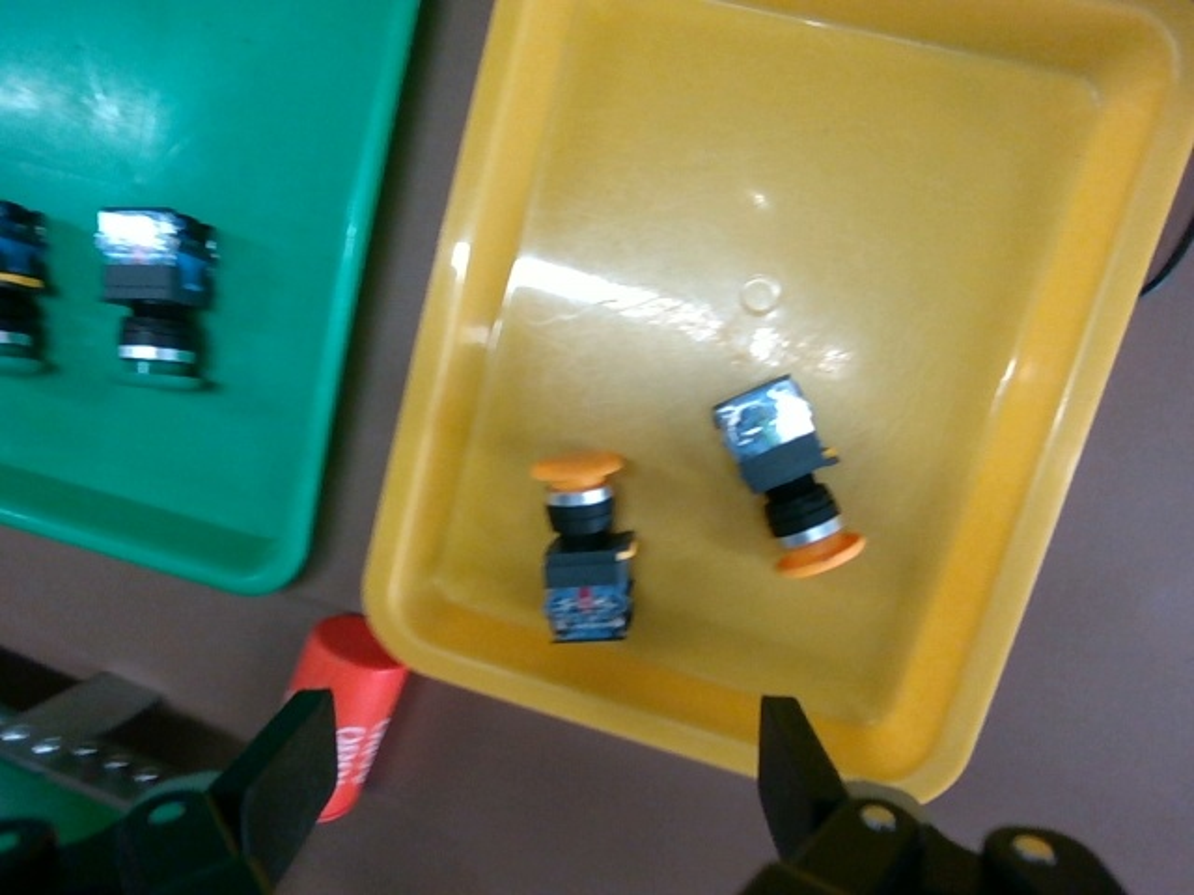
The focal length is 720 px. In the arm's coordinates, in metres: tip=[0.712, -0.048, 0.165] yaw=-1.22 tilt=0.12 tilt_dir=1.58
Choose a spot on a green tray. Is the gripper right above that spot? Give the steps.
Green tray: at (234, 112)
Where the gripper would land: (611, 567)
Gap right in the picture ≈ -0.173 m
Gap up in the picture ≈ 0.205 m
Picture right, in the arm's axes = (cos(yaw), sin(yaw)) = (cos(-1.22), sin(-1.22)) = (0.344, -0.939)
Picture up, in the arm's axes = (-sin(yaw), cos(yaw)) = (0.939, 0.344)
Move = gap right × picture right + gap up × picture up = -0.173 × (0.344, -0.939) + 0.205 × (0.939, 0.344) = (0.133, 0.233) m
Goal = tip + move = (0.712, -0.048) + (0.133, 0.233) = (0.845, 0.185) m
Distance to move = √(0.133² + 0.233²) = 0.268 m
Lined up (within 0.02 m)? 0.268 ≥ 0.02, so no
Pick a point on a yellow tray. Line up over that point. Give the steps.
Yellow tray: at (898, 206)
Where the gripper would land: (611, 567)
Gap right in the picture ≈ 0.119 m
Gap up in the picture ≈ 0.149 m
Picture right, in the arm's axes = (cos(yaw), sin(yaw)) = (cos(-1.22), sin(-1.22)) = (0.344, -0.939)
Picture up, in the arm's axes = (-sin(yaw), cos(yaw)) = (0.939, 0.344)
Move = gap right × picture right + gap up × picture up = 0.119 × (0.344, -0.939) + 0.149 × (0.939, 0.344) = (0.181, -0.060) m
Goal = tip + move = (0.712, -0.048) + (0.181, -0.060) = (0.893, -0.108) m
Distance to move = √(0.181² + (-0.060)²) = 0.191 m
Lined up before moving (within 0.02 m)? 0.191 ≥ 0.02, so no
